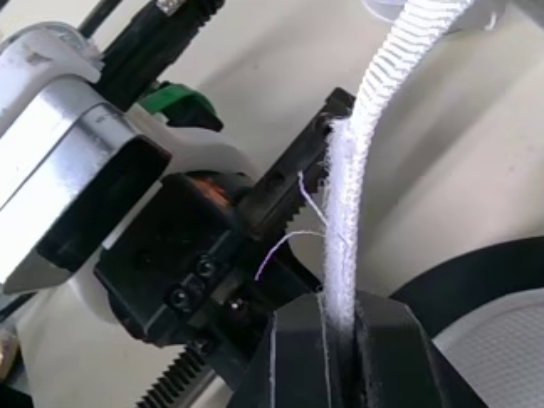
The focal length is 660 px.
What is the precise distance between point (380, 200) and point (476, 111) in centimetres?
4.3

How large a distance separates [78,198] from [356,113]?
6.1 centimetres

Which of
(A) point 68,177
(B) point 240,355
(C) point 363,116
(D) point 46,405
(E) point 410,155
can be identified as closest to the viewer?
(C) point 363,116

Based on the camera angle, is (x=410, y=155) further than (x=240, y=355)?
Yes

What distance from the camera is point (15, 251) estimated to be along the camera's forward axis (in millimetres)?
124

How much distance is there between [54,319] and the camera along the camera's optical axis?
32.1 centimetres

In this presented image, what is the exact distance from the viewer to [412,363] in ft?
0.238

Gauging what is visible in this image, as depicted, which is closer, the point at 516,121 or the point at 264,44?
the point at 516,121

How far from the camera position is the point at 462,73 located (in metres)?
0.229

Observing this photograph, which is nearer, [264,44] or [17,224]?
[17,224]

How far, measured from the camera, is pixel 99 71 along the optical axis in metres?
0.141

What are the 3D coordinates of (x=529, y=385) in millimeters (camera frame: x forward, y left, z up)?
(125, -51, -36)

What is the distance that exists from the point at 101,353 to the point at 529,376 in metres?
0.205

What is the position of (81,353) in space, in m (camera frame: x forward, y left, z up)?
(0.294, 0.086, -0.068)

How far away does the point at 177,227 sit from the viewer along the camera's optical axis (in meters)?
0.167

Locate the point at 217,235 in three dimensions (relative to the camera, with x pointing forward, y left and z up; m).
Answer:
(0.162, 0.013, -0.008)

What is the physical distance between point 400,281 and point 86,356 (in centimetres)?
15.7

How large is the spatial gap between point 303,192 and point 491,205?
0.063m

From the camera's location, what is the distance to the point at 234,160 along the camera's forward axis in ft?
0.639

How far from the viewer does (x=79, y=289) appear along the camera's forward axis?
18.9cm

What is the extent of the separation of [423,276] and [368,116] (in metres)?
0.111

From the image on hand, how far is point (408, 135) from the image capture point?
0.232 m

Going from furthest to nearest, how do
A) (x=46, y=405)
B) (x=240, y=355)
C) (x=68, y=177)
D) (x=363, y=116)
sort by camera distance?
(x=46, y=405) > (x=240, y=355) > (x=68, y=177) > (x=363, y=116)
